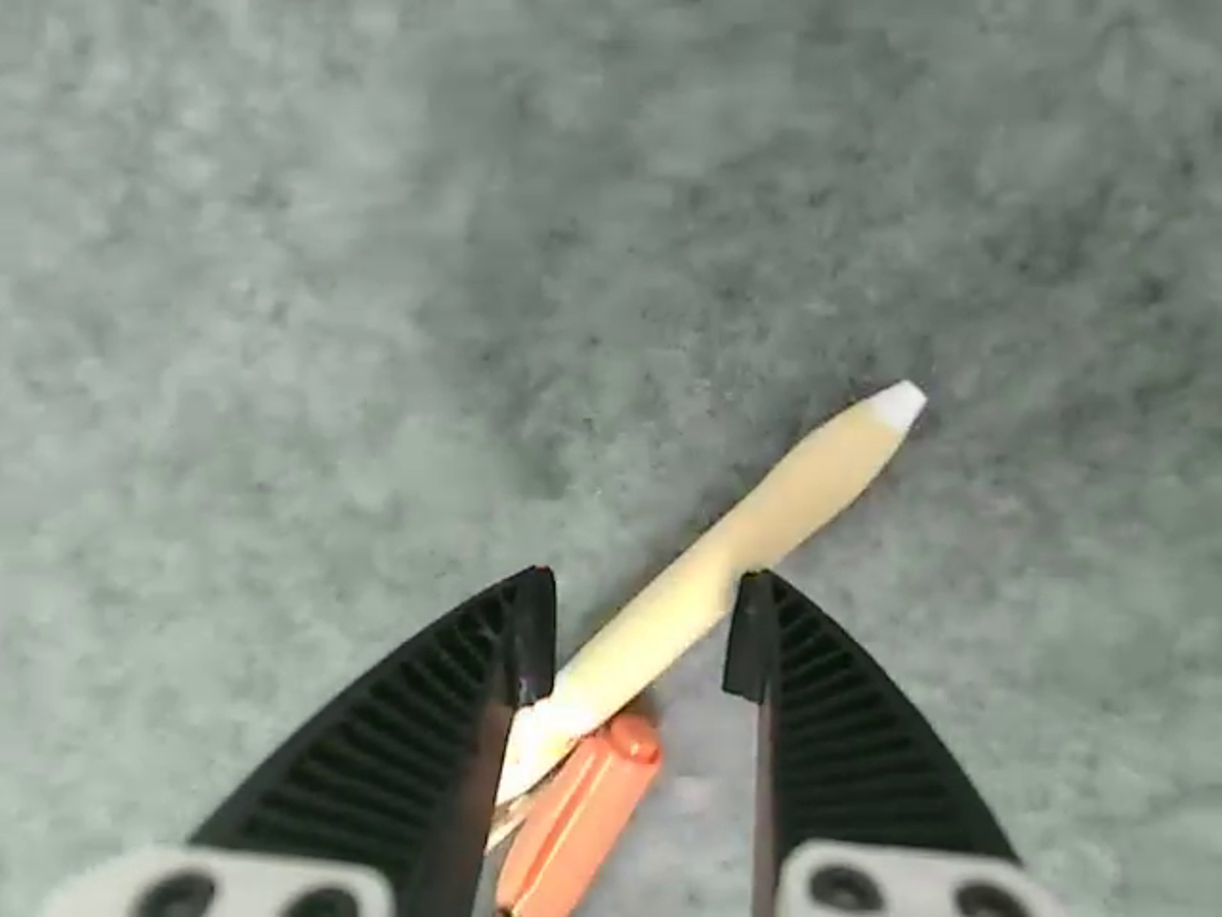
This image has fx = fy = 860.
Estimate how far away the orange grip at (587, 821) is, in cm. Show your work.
Actual span ~ 1.6 cm
Edge pixels: (537, 791), (617, 839)
Apparent span = sqrt((617 - 537)**2 + (839 - 791)**2) = 93 px
Distance from the camera = focal length * actual span / apparent span = 860 * 1.6 / 93 = 14.8 cm
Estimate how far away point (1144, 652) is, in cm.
13.0
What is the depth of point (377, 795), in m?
0.087
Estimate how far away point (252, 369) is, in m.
0.144
